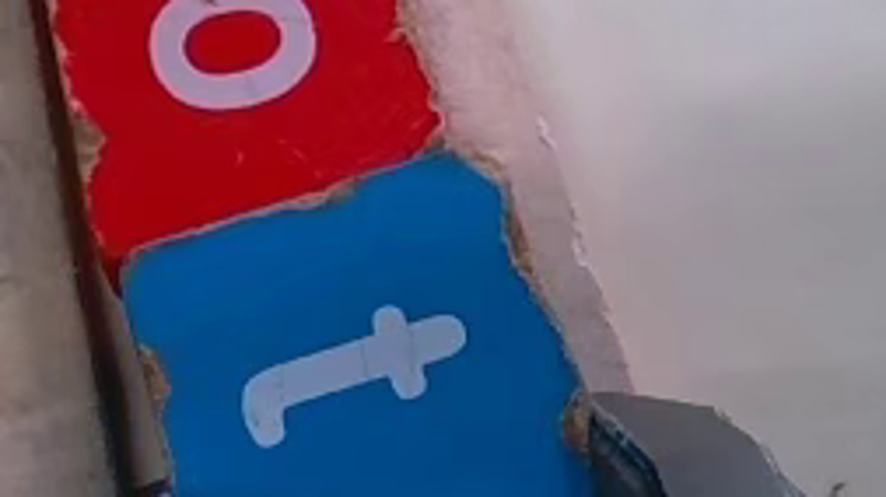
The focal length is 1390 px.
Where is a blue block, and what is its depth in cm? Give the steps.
Pixel: (365, 383)
Edges: (174, 445), (554, 334)
Size in pixels = √((554 - 174)² + (445 - 334)²) = 396 px
Real size ≈ 2.8 cm
Depth = focal length · real size / size in pixels = 1390 · 2.8 / 396 = 9.8 cm
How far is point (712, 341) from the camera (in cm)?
11.7
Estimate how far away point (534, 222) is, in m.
0.115
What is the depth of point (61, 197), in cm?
12.1
